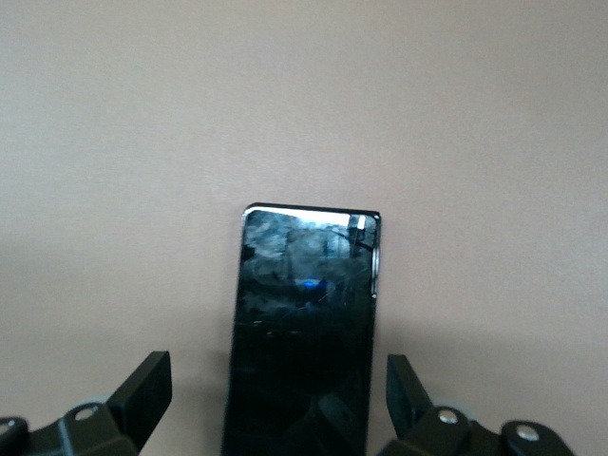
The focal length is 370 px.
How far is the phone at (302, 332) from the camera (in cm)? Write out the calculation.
Actual size ≈ 6.9 cm
Opposite edges: (234, 328), (372, 338)
Apparent size = √((372 - 234)² + (338 - 328)²) = 138 px
Depth = focal length × actual size / apparent size = 370 × 6.9 / 138 = 18.5 cm
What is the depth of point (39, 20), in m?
0.211
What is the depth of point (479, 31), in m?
0.206
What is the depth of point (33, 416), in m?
0.193
